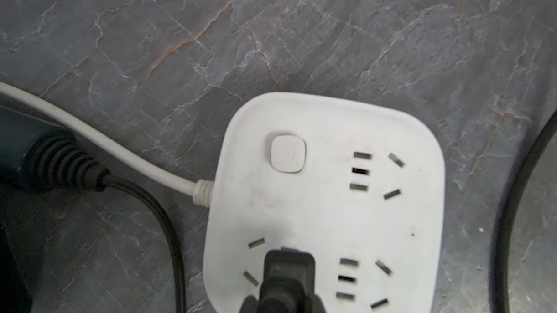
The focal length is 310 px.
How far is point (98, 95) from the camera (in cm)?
16.9
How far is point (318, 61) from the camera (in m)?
0.166
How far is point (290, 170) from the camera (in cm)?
13.0
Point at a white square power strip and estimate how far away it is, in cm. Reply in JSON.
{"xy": [330, 172], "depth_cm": 13.0}
